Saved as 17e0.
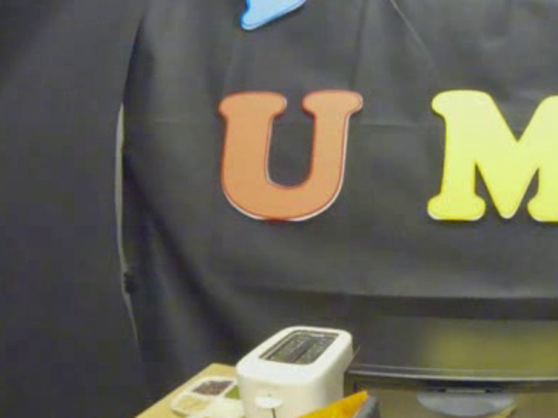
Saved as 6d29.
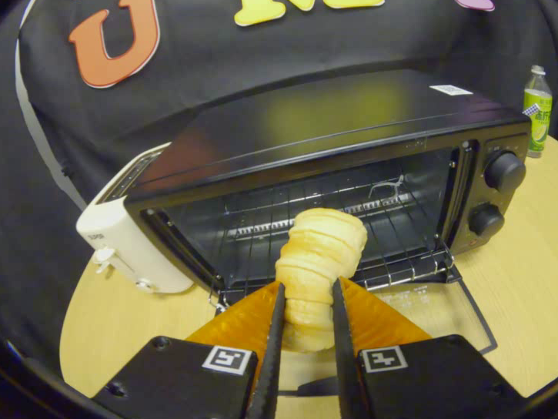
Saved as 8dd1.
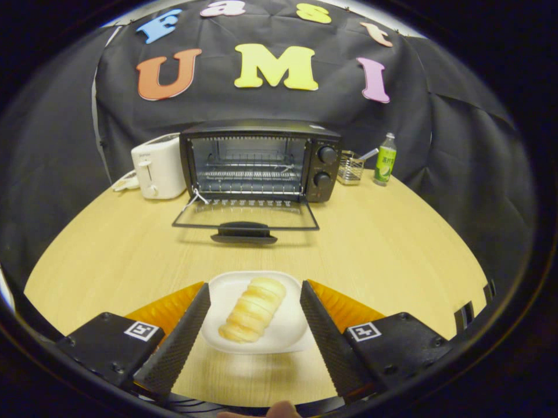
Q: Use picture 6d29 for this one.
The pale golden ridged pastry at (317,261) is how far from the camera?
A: approx. 0.140m
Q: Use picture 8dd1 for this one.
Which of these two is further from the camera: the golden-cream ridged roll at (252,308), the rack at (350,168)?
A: the rack
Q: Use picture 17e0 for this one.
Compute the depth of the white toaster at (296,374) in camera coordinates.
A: approx. 0.550m
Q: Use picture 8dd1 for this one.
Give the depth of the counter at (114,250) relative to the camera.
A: approx. 0.250m
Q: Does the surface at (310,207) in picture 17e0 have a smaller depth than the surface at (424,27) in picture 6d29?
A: no
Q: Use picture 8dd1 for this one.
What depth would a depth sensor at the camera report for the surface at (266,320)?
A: approx. 0.166m
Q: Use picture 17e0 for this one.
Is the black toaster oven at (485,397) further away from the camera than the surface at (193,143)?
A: no
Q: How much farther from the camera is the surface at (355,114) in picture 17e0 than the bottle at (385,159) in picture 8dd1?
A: 0.410m
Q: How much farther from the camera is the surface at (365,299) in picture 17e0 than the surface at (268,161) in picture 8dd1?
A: 0.369m
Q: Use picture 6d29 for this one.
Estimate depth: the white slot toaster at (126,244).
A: approx. 0.221m
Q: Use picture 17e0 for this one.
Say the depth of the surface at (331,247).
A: approx. 0.946m
